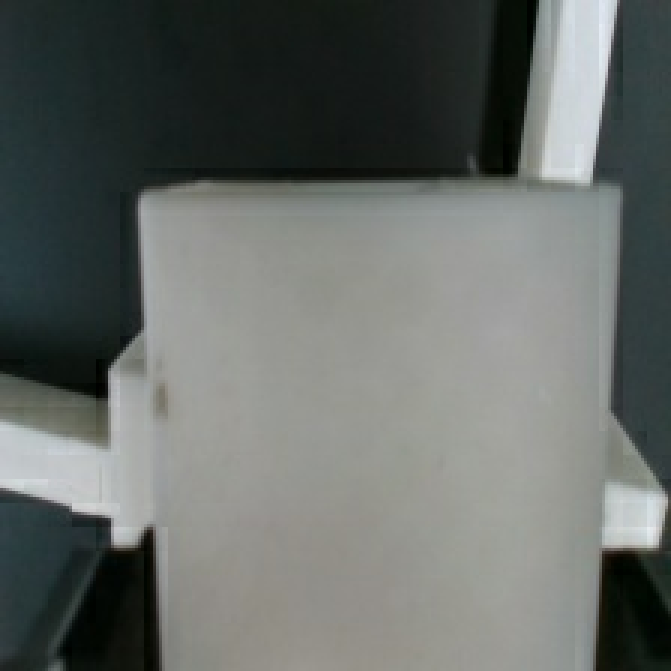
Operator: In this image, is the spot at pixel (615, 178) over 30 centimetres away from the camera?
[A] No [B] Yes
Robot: [A] No
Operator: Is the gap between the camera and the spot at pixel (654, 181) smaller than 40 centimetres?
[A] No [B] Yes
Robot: [B] Yes
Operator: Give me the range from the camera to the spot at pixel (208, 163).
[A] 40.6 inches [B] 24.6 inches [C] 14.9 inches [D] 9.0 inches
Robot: [D] 9.0 inches
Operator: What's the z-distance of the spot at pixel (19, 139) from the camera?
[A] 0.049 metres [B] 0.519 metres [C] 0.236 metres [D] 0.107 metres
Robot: [C] 0.236 metres
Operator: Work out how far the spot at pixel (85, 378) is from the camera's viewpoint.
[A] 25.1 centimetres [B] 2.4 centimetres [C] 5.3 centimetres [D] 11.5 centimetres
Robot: [A] 25.1 centimetres
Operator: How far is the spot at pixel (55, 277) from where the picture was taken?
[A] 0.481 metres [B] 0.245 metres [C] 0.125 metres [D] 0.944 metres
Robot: [B] 0.245 metres
